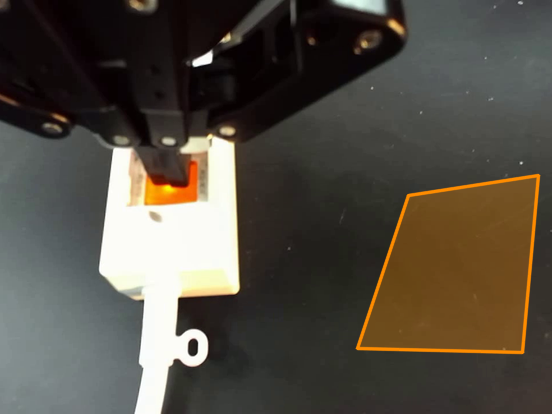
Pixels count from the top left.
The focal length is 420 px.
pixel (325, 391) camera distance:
176 millimetres.
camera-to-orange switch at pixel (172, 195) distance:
171 millimetres.
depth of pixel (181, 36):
81 millimetres.
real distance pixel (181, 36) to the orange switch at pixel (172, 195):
98 millimetres.
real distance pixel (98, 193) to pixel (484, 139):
204 millimetres.
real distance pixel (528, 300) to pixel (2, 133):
284 millimetres.
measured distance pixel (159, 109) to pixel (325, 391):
134 millimetres.
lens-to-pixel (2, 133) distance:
233 millimetres.
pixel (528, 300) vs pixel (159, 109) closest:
Pixel (159, 109).
